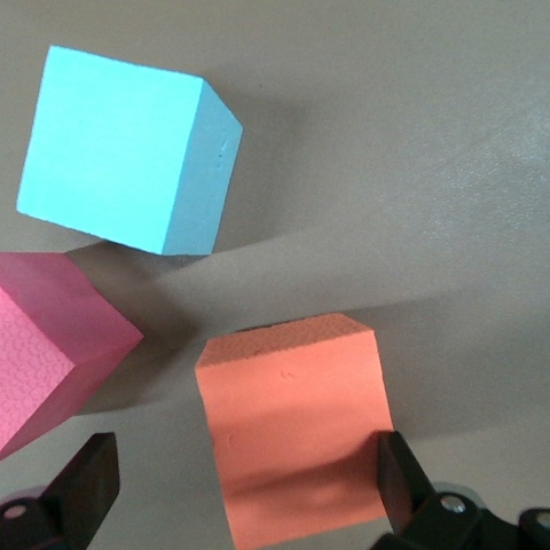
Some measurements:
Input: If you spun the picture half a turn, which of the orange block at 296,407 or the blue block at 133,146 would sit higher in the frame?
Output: the orange block
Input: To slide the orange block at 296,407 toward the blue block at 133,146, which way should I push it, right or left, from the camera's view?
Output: left
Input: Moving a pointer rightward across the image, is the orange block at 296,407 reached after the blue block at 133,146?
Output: yes
